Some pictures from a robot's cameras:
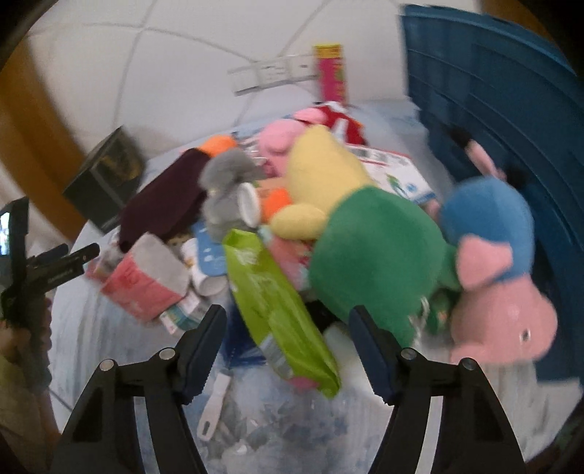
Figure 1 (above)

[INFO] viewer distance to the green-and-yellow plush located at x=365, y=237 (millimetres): 144
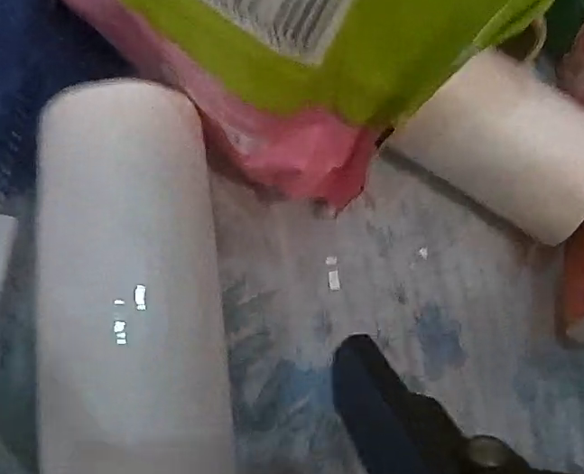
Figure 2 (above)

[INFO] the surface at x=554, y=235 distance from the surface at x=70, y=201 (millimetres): 147
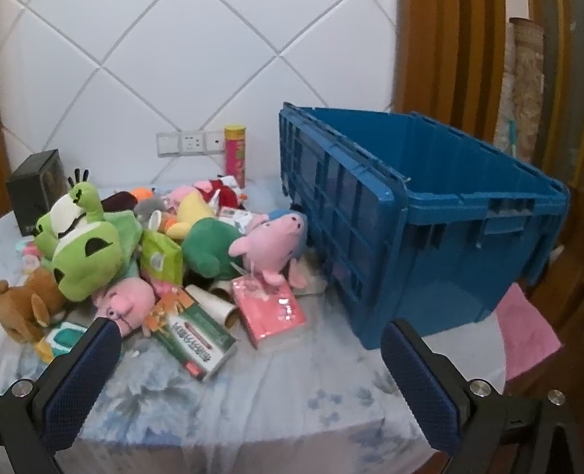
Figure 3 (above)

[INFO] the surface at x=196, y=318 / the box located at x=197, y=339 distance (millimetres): 34
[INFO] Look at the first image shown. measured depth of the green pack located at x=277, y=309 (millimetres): 157
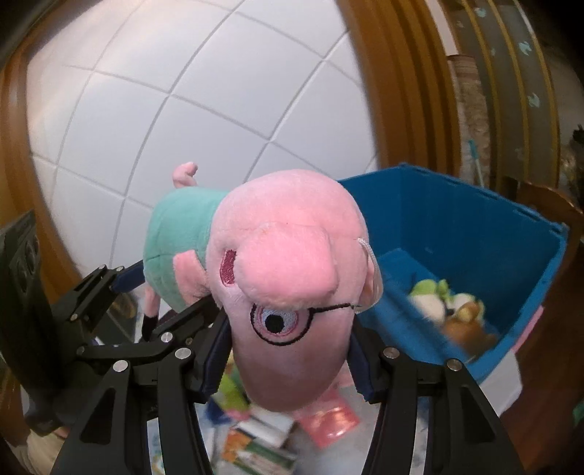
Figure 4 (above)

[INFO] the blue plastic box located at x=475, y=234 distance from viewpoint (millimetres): 408
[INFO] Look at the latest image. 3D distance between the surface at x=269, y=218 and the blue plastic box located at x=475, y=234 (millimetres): 562
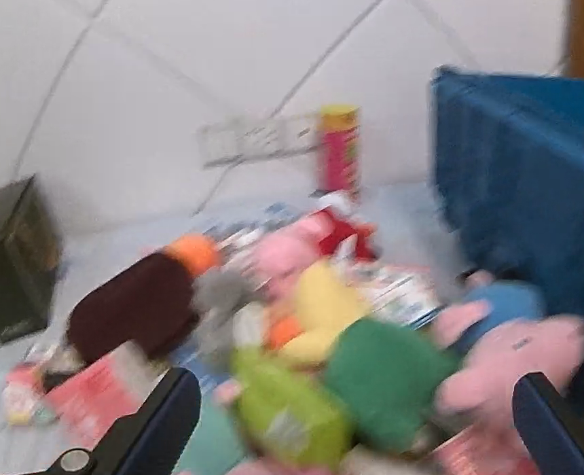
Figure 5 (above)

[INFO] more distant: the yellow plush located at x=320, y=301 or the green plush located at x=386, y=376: yellow plush
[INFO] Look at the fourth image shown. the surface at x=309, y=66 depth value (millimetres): 648
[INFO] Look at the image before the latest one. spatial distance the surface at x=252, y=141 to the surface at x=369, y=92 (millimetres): 515
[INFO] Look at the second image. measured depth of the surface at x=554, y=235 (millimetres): 169
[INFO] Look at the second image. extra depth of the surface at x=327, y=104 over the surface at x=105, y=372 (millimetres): 24
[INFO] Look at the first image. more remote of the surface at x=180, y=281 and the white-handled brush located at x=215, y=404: surface at x=180, y=281
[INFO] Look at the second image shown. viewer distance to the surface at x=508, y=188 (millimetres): 164
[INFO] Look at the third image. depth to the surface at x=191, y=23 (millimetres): 801
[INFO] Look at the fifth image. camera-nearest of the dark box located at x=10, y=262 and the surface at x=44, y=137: dark box located at x=10, y=262
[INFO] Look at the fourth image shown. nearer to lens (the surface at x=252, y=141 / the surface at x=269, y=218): surface at x=269, y=218
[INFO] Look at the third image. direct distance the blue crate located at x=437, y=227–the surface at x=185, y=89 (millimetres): 897
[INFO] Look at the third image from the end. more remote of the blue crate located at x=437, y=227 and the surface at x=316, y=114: surface at x=316, y=114
